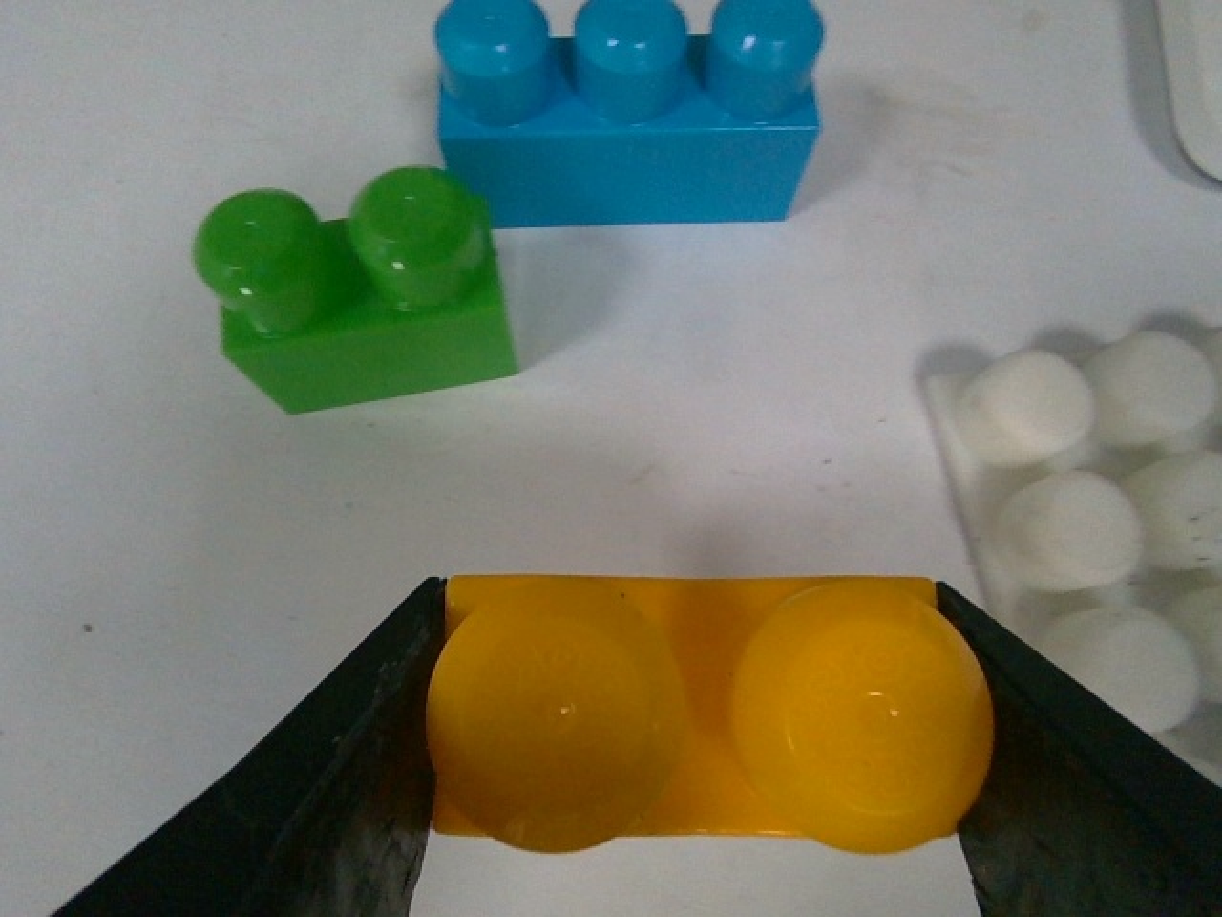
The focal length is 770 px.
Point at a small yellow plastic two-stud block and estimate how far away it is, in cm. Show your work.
Pixel: (604, 707)
Opposite edges: (428, 713), (991, 713)
Apparent span = 991 - 428 = 563 px
Actual span ≈ 5.7 cm
Depth = focal length · actual span / apparent span = 770 · 5.7 / 563 = 7.8 cm
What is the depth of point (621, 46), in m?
0.169
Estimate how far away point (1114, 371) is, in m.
0.185
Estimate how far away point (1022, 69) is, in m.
0.245
